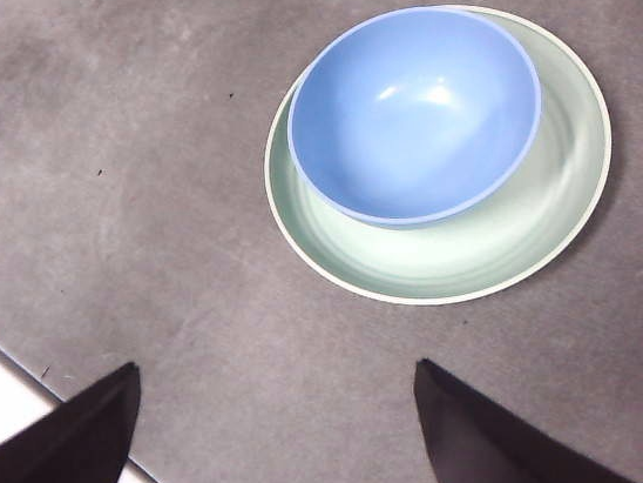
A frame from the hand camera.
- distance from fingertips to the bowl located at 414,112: 11.2 in.
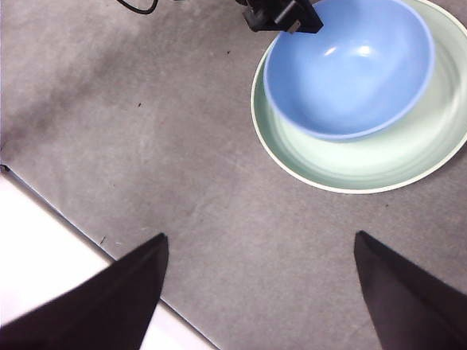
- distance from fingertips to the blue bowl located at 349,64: 11.1 in.
